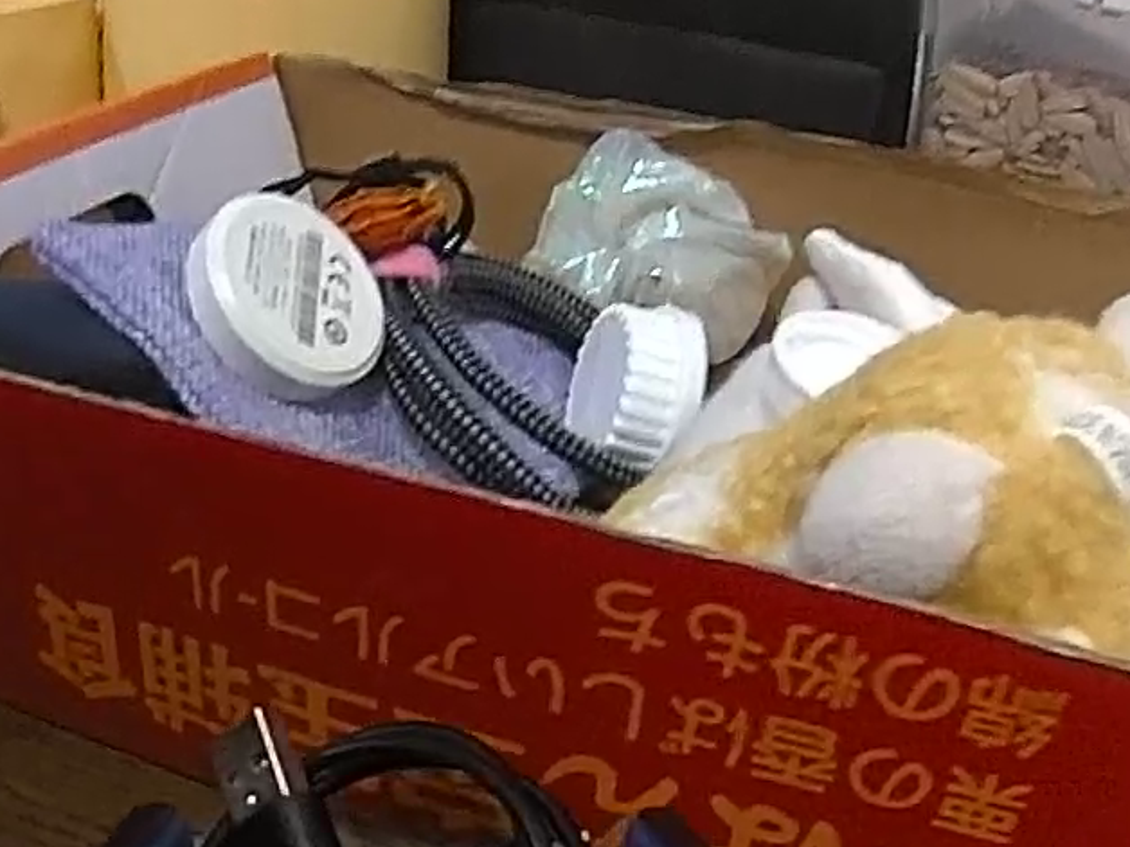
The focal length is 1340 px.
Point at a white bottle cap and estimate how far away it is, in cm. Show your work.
Pixel: (281, 288)
Endpoints: (208, 221), (364, 378)
Size in pixels = √((364 - 208)² + (378 - 221)²) = 221 px
Real size ≈ 4.0 cm
Distance = focal length × real size / size in pixels = 1340 × 4.0 / 221 = 24.3 cm
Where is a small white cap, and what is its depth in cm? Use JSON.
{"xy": [641, 362], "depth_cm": 26.9}
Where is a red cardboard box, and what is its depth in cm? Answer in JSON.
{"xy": [121, 572], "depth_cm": 19.8}
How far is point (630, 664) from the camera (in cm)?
16.6
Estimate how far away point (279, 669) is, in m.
0.194
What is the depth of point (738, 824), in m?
0.172
